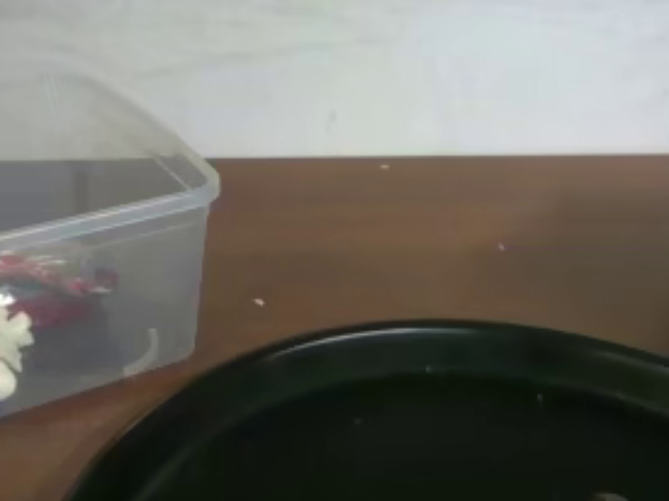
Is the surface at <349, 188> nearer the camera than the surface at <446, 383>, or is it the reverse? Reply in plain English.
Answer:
The surface at <446, 383> is nearer.
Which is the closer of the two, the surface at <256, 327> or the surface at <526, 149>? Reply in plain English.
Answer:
Should be the surface at <256, 327>.
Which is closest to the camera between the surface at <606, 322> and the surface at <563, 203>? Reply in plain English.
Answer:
Pretty sure it's the surface at <606, 322>.
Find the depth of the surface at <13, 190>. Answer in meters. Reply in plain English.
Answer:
Estimated at 0.462 m.
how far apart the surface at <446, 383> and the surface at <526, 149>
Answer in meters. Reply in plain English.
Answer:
That's roughly 0.328 m.
